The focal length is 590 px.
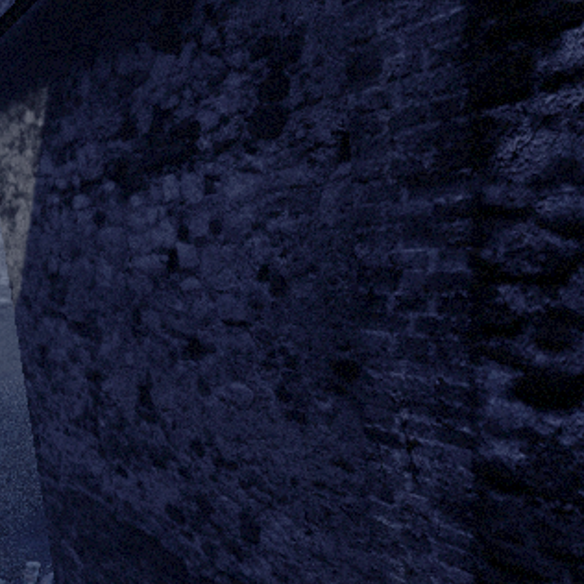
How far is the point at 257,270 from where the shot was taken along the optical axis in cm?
368

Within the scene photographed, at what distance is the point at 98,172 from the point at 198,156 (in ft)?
4.75

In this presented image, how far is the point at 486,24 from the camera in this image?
6.01ft

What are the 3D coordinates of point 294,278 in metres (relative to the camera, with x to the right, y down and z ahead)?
(0.00, -0.07, 3.48)

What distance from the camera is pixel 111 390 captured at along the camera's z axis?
211 inches

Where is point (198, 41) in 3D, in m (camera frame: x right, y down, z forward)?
(-0.60, -1.55, 3.77)

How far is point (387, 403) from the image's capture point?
2.25 metres

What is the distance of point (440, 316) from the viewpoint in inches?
80.5

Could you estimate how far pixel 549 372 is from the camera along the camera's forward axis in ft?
5.95

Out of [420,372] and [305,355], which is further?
[305,355]

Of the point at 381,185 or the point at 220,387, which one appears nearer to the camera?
the point at 381,185

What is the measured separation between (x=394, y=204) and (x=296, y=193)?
4.31ft

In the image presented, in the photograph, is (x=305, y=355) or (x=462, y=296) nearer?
(x=462, y=296)

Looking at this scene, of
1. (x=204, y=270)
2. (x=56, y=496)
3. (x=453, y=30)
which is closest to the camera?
(x=453, y=30)

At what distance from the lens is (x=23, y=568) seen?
27.8ft

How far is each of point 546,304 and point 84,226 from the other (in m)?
4.42

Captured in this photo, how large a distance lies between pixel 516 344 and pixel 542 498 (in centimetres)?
48

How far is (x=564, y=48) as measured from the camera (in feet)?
5.56

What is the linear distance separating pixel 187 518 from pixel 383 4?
13.3 feet

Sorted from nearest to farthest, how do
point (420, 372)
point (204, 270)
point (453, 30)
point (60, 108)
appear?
point (453, 30) → point (420, 372) → point (204, 270) → point (60, 108)

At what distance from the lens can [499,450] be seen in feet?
6.40

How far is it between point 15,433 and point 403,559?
14.9m

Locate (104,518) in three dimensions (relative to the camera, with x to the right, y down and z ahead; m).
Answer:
(-1.99, 2.41, 5.91)
